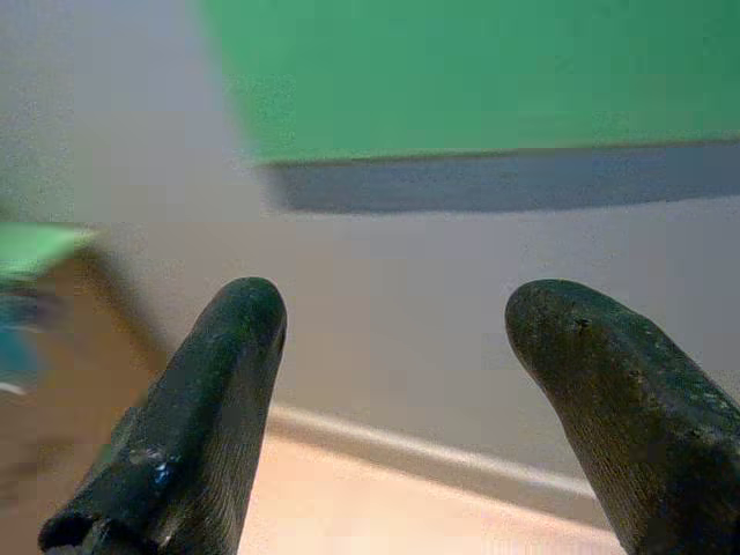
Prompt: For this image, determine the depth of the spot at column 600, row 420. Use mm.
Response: 72

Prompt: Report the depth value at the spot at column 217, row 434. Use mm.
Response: 61

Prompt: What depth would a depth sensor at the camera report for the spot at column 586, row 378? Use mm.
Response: 76

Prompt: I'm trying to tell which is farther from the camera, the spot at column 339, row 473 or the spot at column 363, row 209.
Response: spot at column 339, row 473

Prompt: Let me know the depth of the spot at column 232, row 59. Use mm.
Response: 416

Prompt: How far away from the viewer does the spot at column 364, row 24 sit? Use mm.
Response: 354

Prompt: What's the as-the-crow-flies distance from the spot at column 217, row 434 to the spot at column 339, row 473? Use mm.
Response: 854

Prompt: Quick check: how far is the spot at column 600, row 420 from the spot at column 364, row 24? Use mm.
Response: 354

